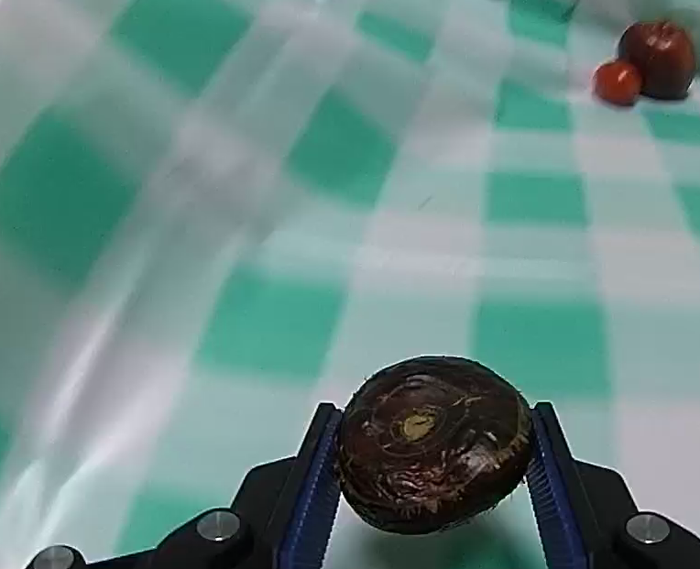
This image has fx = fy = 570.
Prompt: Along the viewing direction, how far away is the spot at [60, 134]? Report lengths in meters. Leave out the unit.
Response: 0.198

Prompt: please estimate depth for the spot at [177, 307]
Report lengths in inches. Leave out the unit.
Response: 9.4

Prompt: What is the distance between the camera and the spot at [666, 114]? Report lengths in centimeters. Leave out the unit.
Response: 36.0

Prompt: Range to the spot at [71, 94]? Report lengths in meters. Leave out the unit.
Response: 0.201

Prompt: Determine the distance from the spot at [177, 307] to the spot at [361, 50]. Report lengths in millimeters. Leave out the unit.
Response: 181

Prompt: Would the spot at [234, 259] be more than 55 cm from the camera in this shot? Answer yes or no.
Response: no

